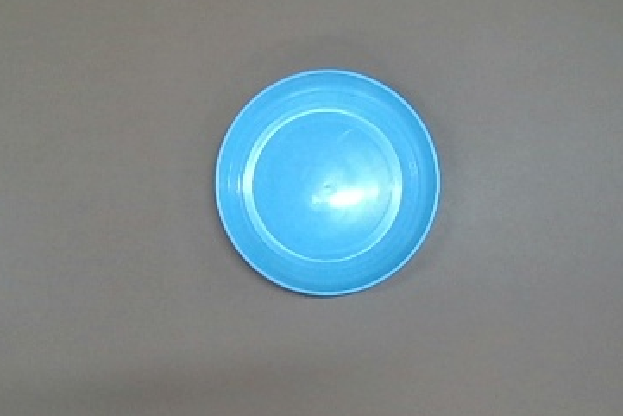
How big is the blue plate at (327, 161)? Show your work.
Actual span ≈ 19.8 cm
Edge pixels: (248, 103), (407, 262)
Span in pixels = √((407 - 248)² + (262 - 103)²) = 225 px
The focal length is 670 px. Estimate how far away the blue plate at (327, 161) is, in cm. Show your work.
Depth = focal length × actual span / span in pixels = 670 × 19.8 / 225 = 59.0 cm
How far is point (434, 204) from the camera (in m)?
0.59
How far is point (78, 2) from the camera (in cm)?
61.1
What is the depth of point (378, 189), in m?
0.60
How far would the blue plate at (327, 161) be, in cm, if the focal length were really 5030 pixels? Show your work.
Depth = focal length × actual span / span in pixels = 5030 × 19.8 / 225 = 442.6 cm
